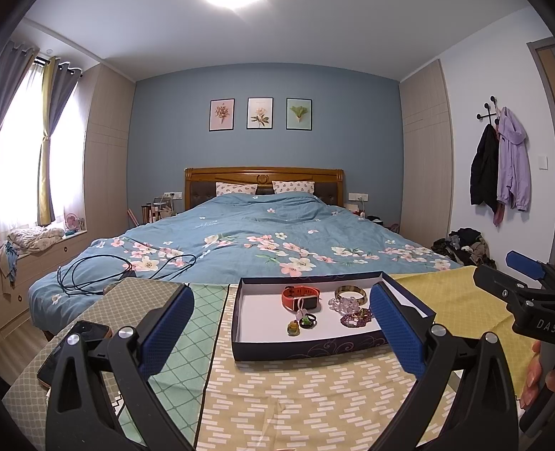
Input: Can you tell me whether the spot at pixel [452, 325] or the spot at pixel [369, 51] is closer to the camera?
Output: The spot at pixel [452, 325].
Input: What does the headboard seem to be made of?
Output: The headboard seems to be made of wood.
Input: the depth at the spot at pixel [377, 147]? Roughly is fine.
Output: Roughly 8ft.
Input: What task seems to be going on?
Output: Sorting watches and jewelry in a box
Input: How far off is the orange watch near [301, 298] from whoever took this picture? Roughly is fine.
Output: Roughly 1ft.
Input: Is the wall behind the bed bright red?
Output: No, the wall behind the bed is blue-grey.
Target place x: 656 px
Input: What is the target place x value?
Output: 656 px
